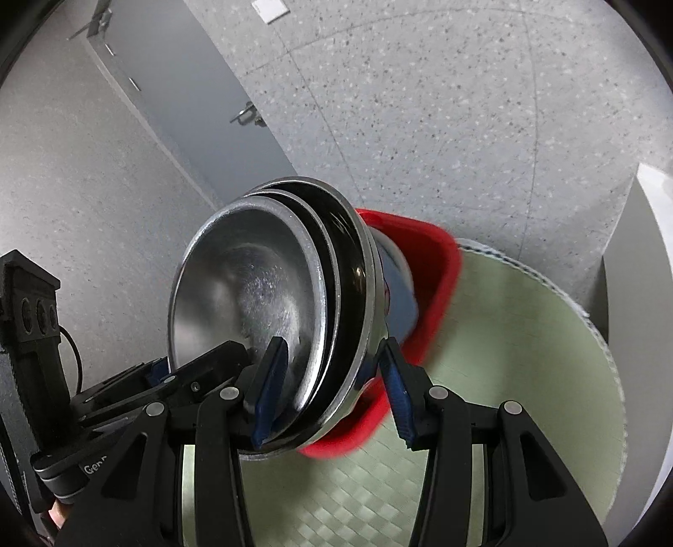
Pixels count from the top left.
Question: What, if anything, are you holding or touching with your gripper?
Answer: The gripper has a stack of shiny metal bowls between its fingers.

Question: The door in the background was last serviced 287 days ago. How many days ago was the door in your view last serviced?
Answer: The door was last serviced 287 days ago.

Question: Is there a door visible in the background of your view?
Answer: Yes, there is a grey door with a metal handle in the background.

Question: From where the camera sits, does point x=415, y=387 lie nearer than the round green woven placemat @ x=525, y=357? True or false?
Answer: True

Question: How far does the camera sit from point x=449, y=402? A rough figure will do.
Answer: About 65 mm

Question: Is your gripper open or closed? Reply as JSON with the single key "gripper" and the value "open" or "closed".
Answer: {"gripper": "open"}

Question: For this image, determine the depth of the spot @ x=429, y=260. A rough figure will do.
Answer: About 229 mm

